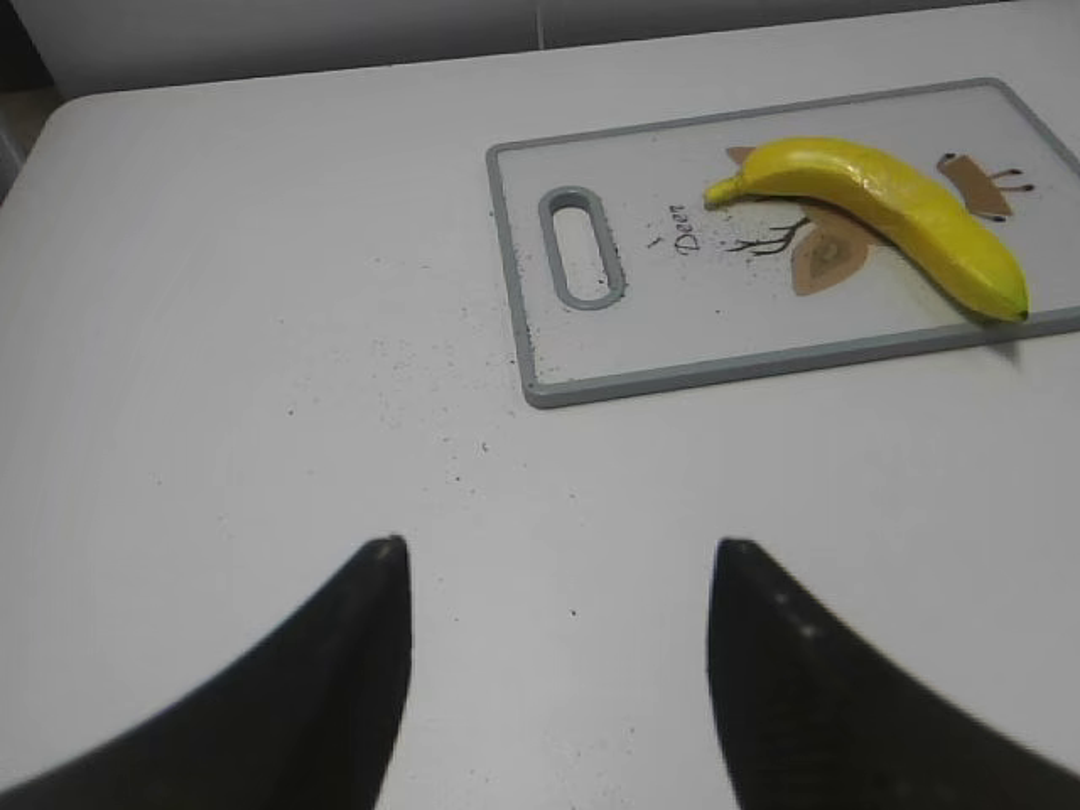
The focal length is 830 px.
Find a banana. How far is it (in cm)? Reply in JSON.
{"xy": [856, 178], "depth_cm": 47.2}
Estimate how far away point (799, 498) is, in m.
0.383
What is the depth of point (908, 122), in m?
0.551
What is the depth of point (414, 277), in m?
0.492
